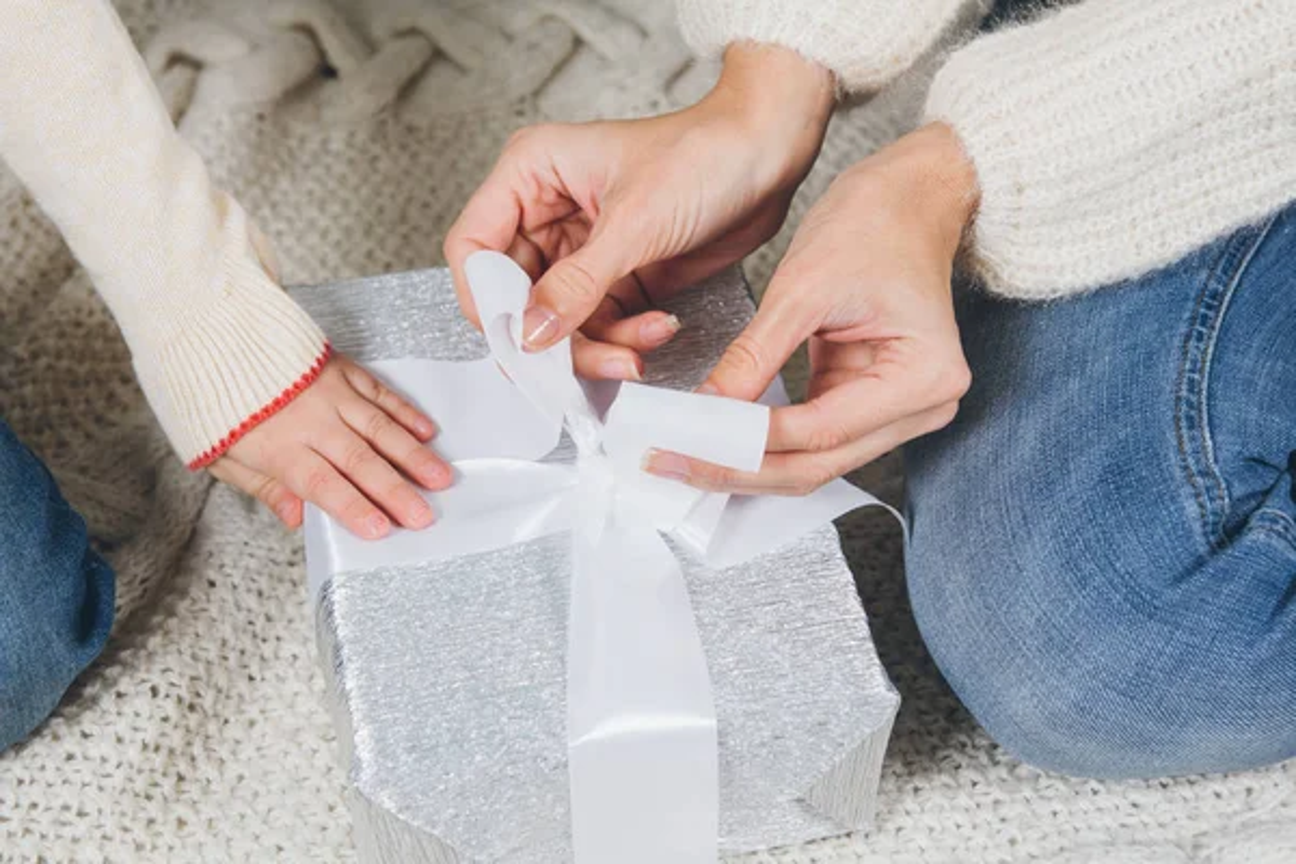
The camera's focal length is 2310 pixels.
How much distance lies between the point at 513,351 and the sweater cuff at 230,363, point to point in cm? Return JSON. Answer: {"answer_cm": 14.3}
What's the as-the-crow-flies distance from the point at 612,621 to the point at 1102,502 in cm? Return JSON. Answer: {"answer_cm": 20.2}
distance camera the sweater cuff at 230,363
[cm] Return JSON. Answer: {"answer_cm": 93.4}
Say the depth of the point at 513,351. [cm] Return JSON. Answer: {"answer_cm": 85.4}
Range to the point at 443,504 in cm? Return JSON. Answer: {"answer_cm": 89.8}
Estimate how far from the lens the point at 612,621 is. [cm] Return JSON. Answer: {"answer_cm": 85.7}
